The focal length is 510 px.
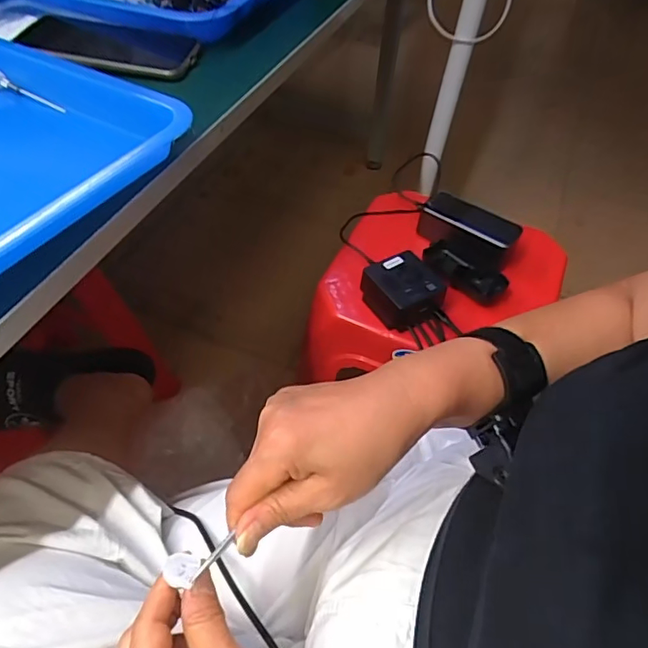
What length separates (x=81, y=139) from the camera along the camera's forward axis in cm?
42.6

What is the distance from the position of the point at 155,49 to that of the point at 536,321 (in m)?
0.453

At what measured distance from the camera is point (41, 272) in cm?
33.7

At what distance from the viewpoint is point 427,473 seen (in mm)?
393

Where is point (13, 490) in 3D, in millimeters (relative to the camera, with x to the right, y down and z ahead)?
(-232, 124, 375)

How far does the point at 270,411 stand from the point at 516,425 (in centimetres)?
16.0

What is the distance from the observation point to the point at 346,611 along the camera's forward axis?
1.031 feet

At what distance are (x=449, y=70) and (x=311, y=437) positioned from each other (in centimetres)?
76.6

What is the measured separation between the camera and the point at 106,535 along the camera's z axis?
363mm

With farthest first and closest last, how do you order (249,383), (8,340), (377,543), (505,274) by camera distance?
(249,383) → (505,274) → (377,543) → (8,340)

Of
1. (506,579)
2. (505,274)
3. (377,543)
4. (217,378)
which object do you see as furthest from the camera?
(217,378)

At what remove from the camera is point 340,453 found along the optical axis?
275 millimetres

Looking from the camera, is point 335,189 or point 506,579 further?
point 335,189

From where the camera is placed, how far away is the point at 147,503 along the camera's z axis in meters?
0.409

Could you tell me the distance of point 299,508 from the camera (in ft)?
0.932

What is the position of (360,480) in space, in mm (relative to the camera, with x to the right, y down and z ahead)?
(19, 84, 276)

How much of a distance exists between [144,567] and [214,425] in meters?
0.554

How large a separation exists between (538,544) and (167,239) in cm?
123.9

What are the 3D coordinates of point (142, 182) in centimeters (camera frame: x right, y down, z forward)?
(-13.5, -10.5, 37.1)

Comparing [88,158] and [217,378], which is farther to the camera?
[217,378]

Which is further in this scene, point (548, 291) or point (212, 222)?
point (212, 222)

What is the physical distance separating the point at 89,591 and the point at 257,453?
0.513 ft

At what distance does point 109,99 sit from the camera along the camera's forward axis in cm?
40.0
